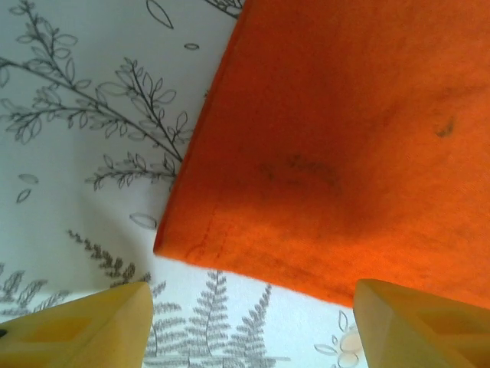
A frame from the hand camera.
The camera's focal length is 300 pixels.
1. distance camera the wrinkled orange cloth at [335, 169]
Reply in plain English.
Somewhere near 9.9 cm.
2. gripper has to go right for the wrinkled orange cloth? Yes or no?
Yes.
